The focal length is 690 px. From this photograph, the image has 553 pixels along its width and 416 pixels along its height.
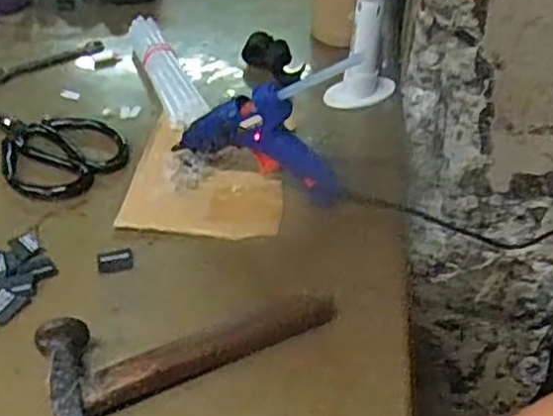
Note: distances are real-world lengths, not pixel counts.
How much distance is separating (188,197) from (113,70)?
0.236 meters

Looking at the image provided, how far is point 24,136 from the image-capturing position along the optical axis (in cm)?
63.5

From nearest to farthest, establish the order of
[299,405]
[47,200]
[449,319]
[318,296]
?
[299,405] < [318,296] < [47,200] < [449,319]

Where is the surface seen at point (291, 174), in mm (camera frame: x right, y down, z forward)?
(12, -26, 548)

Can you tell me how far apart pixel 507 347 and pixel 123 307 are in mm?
496

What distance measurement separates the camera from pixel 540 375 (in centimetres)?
83.5

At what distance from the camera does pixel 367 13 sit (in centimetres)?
64.8

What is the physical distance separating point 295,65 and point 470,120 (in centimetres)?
20.4

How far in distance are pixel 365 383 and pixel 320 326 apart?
0.053 metres

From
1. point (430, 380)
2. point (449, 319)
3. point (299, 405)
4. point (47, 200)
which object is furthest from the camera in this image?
point (430, 380)

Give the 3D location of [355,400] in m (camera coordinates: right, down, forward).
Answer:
(0.050, 0.121, 0.430)

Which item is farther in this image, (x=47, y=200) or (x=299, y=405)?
(x=47, y=200)

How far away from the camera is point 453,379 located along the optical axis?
2.775 feet

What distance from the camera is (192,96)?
644 millimetres

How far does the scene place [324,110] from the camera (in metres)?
0.701

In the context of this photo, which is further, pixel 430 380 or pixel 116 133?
pixel 430 380

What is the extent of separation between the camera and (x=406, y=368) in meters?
0.449

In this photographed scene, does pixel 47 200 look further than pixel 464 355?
No

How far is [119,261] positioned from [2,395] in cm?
12.8

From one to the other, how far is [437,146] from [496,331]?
0.240m

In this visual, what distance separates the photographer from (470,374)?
0.838 m

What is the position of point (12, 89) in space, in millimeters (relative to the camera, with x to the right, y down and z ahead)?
(-258, -115, 694)

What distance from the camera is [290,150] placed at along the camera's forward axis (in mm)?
538
